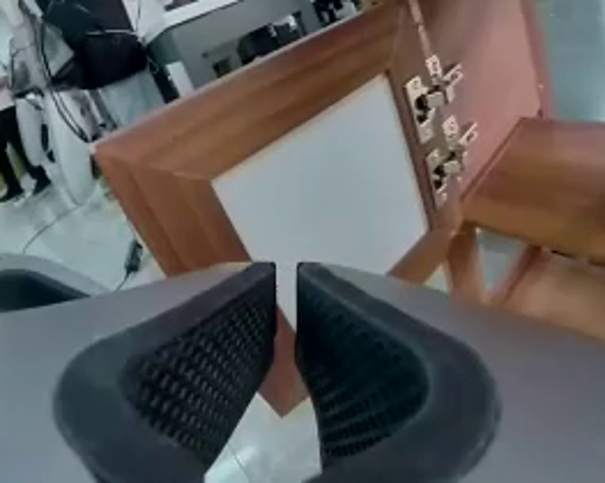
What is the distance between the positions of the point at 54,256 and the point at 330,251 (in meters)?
2.013

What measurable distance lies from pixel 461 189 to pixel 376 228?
0.173m

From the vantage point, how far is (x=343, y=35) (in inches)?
8.86

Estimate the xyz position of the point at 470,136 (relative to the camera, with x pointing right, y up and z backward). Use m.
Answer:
(0.198, 0.109, -0.373)

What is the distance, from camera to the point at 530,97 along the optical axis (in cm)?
47.4

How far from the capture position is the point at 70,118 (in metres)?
0.958

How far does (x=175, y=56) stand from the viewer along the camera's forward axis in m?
0.692

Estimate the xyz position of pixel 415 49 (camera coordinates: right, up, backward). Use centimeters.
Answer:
(10.6, 16.4, -26.9)

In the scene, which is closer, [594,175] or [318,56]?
[318,56]

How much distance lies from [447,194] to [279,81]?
23.6cm

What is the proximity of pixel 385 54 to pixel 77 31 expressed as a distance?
38.95 inches

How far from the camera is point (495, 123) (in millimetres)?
426

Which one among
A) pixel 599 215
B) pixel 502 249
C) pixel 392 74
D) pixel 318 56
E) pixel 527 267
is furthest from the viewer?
pixel 502 249

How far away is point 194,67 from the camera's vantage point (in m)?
0.693

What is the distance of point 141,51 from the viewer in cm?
92.9

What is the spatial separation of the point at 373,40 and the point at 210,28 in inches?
23.40

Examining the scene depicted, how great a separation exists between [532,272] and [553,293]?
0.061 m

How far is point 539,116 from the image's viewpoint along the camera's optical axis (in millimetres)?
510

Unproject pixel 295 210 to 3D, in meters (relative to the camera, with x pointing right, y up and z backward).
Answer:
(-0.005, 0.022, -0.258)

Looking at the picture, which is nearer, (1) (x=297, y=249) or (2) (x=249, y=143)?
(2) (x=249, y=143)

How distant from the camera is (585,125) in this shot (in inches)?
15.42

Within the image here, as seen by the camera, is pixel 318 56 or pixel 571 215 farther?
pixel 571 215

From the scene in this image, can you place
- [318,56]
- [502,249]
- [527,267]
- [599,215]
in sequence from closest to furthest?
[318,56] → [599,215] → [527,267] → [502,249]
